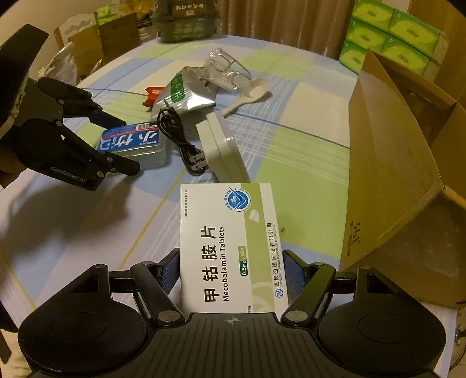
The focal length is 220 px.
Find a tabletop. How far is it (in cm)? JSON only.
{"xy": [291, 151], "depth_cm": 25.1}
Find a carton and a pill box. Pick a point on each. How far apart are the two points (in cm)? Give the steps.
Carton: pixel (393, 174), depth ≈ 11.8 cm
Pill box: pixel (230, 247), depth ≈ 12.3 cm
Difference across the image ≈ 11.9 cm
Depth difference = 12.3 − 11.8 = 0.5 cm
Straight-line distance = √(difference across the image² + depth difference²) = √(11.9² + 0.5²) = 11.9 cm
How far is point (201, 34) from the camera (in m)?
0.494
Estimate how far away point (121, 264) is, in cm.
16.5
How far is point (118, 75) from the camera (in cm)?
37.6
